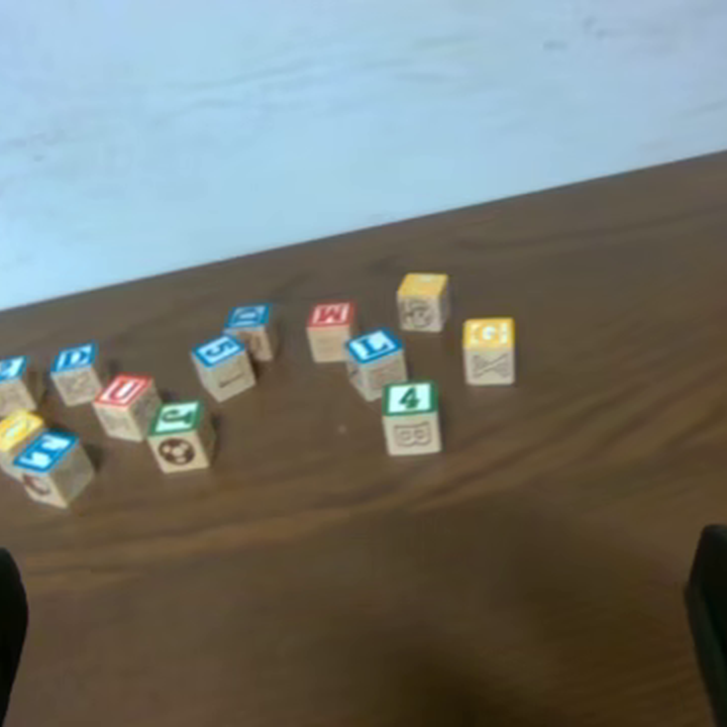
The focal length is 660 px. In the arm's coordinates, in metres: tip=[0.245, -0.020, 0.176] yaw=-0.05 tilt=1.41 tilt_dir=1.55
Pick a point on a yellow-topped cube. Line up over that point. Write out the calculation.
Yellow-topped cube: at (423, 291)
Going straight down, the gripper lands: below the picture
Gap right in the picture ≈ 0.029 m
Gap up in the picture ≈ 0.352 m
Picture right, in the arm's axes = (cos(yaw), sin(yaw)) = (cos(-0.05), sin(-0.05)) = (0.999, -0.050)
Picture up, in the arm's axes = (-sin(yaw), cos(yaw)) = (0.050, 0.999)
Move = gap right × picture right + gap up × picture up = 0.029 × (0.999, -0.050) + 0.352 × (0.050, 0.999) = (0.047, 0.350) m
New position = tip + move = (0.245, -0.020) + (0.047, 0.350) = (0.292, 0.330) m
Length of the move = √(0.047² + 0.350²) = 0.353 m
Already lined up (within 0.02 m)? 0.353 ≥ 0.02, so no
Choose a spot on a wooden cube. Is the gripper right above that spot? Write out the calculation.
Wooden cube: at (180, 437)
Going straight down, the gripper lands: below the picture
Gap right in the picture ≈ -0.124 m
Gap up in the picture ≈ 0.233 m
Picture right, in the arm's axes = (cos(yaw), sin(yaw)) = (cos(-0.05), sin(-0.05)) = (0.999, -0.050)
Picture up, in the arm's axes = (-sin(yaw), cos(yaw)) = (0.050, 0.999)
Move = gap right × picture right + gap up × picture up = -0.124 × (0.999, -0.050) + 0.233 × (0.050, 0.999) = (-0.112, 0.239) m
New position = tip + move = (0.245, -0.020) + (-0.112, 0.239) = (0.133, 0.219) m
Length of the move = √((-0.112)² + 0.239²) = 0.264 m
Lined up (within 0.02 m)? 0.264 ≥ 0.02, so no
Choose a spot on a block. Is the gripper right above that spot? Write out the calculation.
Block: at (410, 402)
Going straight down, the gripper lands: below the picture
Gap right in the picture ≈ 0.011 m
Gap up in the picture ≈ 0.233 m
Picture right, in the arm's axes = (cos(yaw), sin(yaw)) = (cos(-0.05), sin(-0.05)) = (0.999, -0.050)
Picture up, in the arm's axes = (-sin(yaw), cos(yaw)) = (0.050, 0.999)
Move = gap right × picture right + gap up × picture up = 0.011 × (0.999, -0.050) + 0.233 × (0.050, 0.999) = (0.023, 0.232) m
New position = tip + move = (0.245, -0.020) + (0.023, 0.232) = (0.268, 0.212) m
Length of the move = √(0.023² + 0.232²) = 0.233 m
Lined up (within 0.02 m)? 0.233 ≥ 0.02, so no
